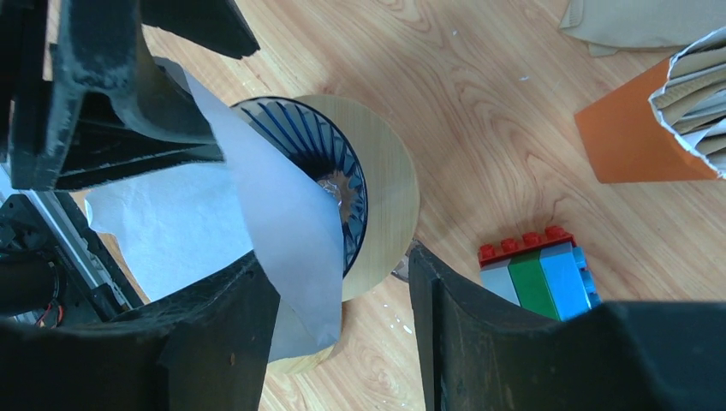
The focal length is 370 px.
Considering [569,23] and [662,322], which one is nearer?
[662,322]

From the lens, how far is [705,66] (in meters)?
0.147

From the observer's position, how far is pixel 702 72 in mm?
148

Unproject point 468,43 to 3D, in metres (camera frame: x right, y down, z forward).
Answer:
(0.085, -0.125, 0.285)

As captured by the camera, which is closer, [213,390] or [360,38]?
[213,390]

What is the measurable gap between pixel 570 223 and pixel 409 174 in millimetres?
154

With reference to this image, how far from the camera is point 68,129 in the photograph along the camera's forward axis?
0.076 m

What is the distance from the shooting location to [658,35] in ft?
0.814

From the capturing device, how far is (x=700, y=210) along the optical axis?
9.84 inches

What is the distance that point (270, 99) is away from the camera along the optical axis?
0.158 metres

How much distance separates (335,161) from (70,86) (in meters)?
0.128

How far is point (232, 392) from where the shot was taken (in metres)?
0.092

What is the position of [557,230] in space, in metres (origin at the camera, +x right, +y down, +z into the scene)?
(0.136, 0.019, 0.250)

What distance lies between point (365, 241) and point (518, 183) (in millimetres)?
146

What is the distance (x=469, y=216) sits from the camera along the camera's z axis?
0.956 feet

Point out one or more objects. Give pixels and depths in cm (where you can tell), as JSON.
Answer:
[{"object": "orange filter box", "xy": [642, 128], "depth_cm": 17.3}, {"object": "white paper coffee filter", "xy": [282, 223]}, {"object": "round wooden collar", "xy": [389, 184], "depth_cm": 19.9}]

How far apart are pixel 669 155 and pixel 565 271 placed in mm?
89

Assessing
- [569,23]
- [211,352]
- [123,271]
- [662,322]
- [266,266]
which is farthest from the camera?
[123,271]
